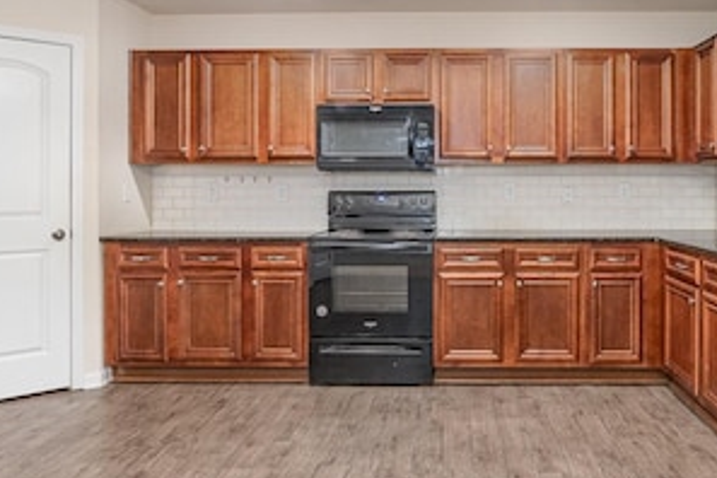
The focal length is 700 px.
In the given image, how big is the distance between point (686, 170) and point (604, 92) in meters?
0.86

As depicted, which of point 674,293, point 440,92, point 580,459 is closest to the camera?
point 580,459

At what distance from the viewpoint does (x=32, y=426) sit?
3.91 m

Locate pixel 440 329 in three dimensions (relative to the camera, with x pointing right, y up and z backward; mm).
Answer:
(527, -545, -4334)

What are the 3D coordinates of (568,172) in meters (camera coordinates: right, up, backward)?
(1.49, 0.47, -4.73)

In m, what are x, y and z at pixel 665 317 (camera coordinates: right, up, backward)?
(1.84, -0.47, -4.03)

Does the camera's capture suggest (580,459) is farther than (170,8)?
No

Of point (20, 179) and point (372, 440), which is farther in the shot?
point (20, 179)

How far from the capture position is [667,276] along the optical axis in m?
3.97

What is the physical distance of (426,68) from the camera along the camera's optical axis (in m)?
4.54

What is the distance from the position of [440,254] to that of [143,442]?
189cm

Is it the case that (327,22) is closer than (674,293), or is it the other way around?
(674,293)

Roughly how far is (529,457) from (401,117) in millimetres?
2254

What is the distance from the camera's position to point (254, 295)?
4.49 metres

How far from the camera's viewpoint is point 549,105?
4442 millimetres

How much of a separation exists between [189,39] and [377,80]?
57.8 inches

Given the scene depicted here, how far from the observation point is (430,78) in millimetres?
4535

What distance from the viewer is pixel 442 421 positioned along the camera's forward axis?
3708mm

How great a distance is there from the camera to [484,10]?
4.65m

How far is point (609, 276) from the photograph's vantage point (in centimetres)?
414

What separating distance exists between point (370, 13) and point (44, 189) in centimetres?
233

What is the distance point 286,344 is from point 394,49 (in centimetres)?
204

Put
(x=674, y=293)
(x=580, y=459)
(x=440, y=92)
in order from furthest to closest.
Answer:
(x=440, y=92) → (x=674, y=293) → (x=580, y=459)
